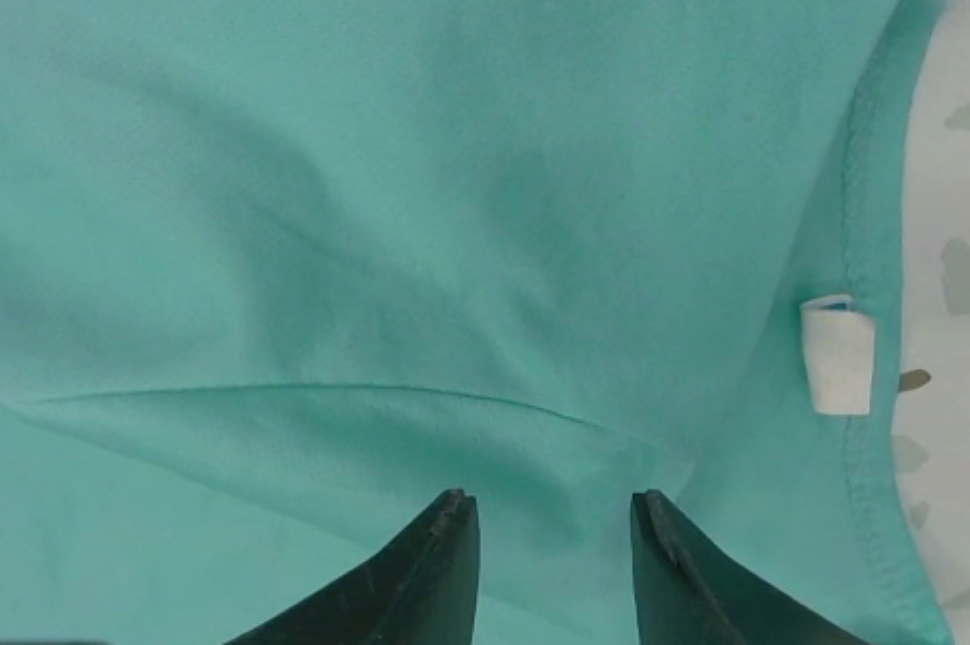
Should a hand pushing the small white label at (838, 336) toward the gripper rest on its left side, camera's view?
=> no
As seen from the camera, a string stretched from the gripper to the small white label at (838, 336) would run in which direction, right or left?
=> right
